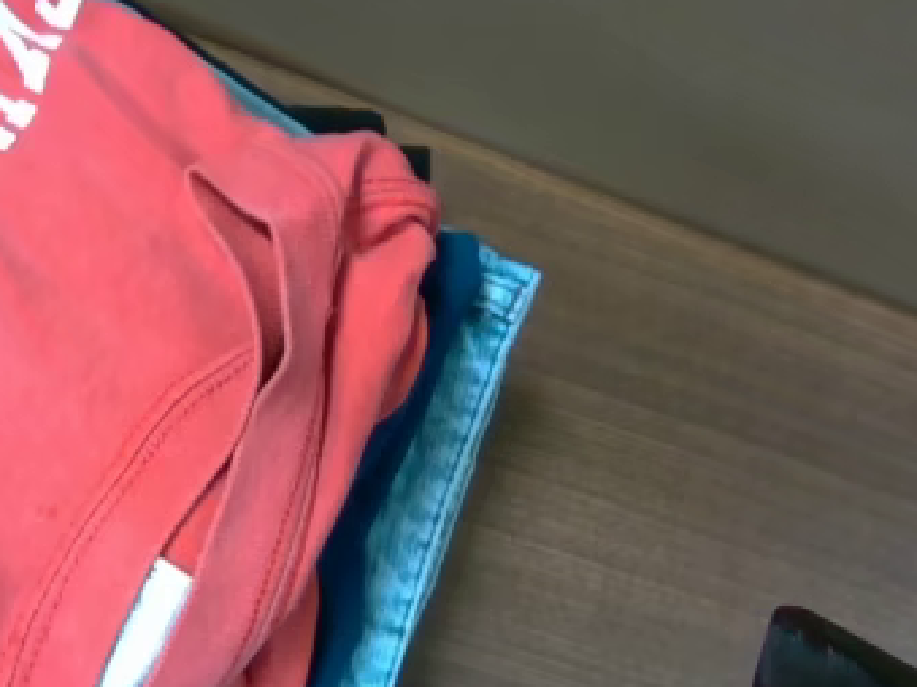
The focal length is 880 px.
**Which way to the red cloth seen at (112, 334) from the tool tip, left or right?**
left

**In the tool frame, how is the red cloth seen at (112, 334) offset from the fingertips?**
left by 5.5 cm, then down by 2.1 cm, then forward by 12.3 cm

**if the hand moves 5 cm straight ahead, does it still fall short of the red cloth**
yep

